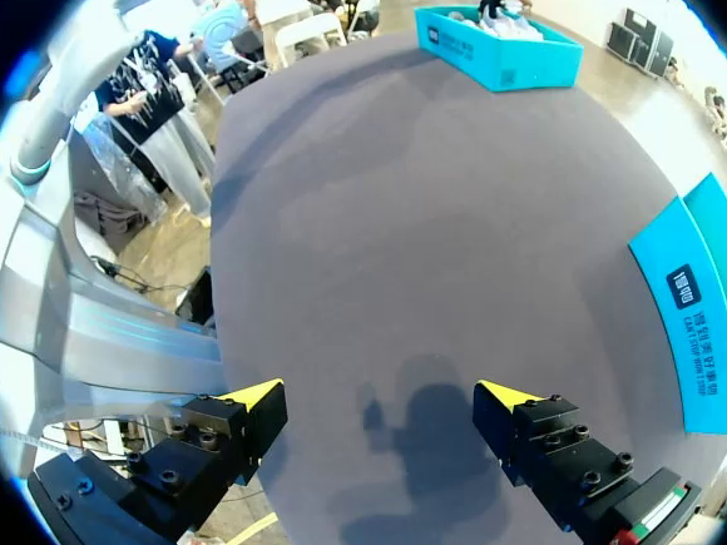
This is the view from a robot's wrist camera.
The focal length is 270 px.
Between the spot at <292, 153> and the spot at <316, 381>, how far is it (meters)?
0.411 m.
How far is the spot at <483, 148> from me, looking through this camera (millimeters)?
370 mm.
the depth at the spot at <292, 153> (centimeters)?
46.7 cm.
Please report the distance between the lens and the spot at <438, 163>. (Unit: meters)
0.377 m.
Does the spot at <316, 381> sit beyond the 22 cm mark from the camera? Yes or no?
Yes.
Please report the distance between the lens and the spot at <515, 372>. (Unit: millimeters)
247 mm.
